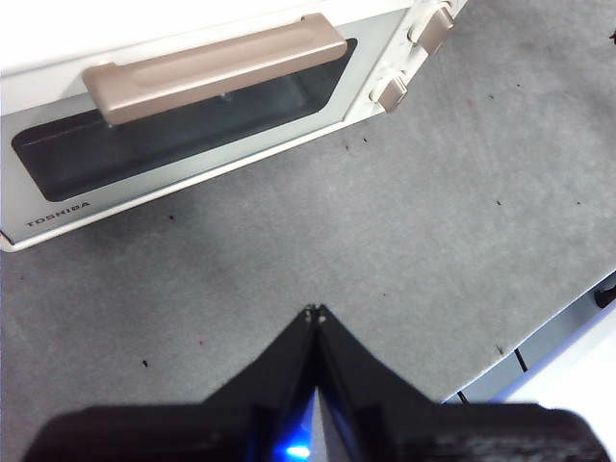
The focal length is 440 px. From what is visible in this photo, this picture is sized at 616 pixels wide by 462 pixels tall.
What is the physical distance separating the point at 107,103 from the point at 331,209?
26.3 centimetres

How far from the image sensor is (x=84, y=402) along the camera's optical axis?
1.039 feet

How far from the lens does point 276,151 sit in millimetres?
403

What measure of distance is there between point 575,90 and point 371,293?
0.43 meters

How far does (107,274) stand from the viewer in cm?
35.2

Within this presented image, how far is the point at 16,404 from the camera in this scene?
0.30m

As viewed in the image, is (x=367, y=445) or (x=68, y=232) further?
(x=68, y=232)

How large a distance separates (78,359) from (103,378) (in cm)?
2.3

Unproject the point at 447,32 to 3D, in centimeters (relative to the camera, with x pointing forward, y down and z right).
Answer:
(31.9, -14.5, 9.6)

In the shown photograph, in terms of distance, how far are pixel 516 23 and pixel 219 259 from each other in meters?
0.54

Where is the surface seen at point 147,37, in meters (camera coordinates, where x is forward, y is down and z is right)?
(0.201, -0.089, -0.076)

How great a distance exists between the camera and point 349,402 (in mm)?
78

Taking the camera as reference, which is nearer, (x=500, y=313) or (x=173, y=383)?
(x=173, y=383)

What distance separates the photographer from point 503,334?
16.95 inches

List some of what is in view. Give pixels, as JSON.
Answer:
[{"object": "oven", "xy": [192, 105]}]

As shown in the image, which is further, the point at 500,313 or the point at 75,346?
the point at 500,313

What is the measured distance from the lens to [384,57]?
345mm

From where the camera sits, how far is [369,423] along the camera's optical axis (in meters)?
0.06
